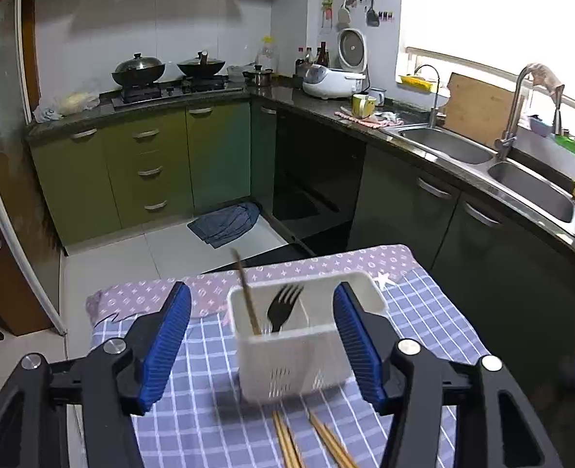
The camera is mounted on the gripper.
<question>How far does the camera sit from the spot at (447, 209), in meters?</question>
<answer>Around 0.84m.</answer>
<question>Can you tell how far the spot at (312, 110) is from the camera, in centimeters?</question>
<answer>Around 124cm.</answer>
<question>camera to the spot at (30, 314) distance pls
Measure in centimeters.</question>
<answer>Around 96cm.</answer>
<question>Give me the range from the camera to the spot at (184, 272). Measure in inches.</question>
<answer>Around 60in.</answer>
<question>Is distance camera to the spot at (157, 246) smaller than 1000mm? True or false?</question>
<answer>False.</answer>
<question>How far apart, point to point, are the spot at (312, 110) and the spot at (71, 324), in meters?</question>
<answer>Around 1.52m.</answer>
